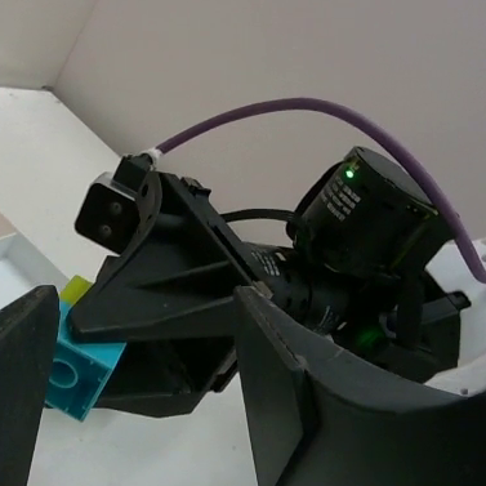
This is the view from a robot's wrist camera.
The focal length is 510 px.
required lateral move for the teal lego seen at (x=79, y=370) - Left.
